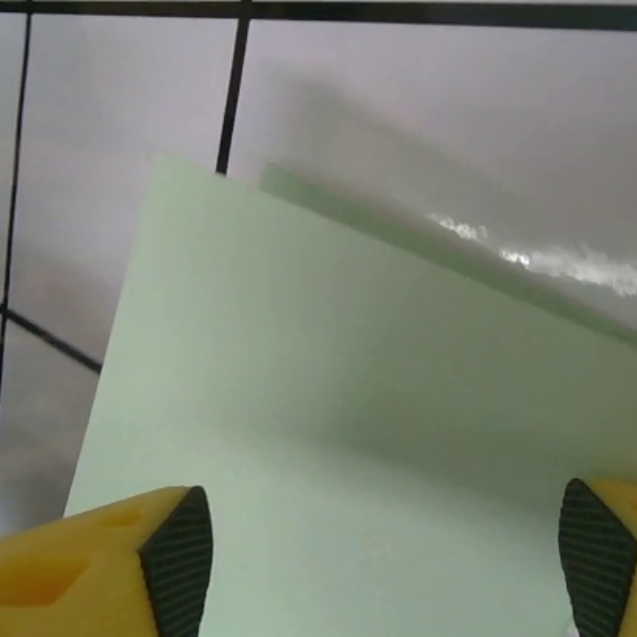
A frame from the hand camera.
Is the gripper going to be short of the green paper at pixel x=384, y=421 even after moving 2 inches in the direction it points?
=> no
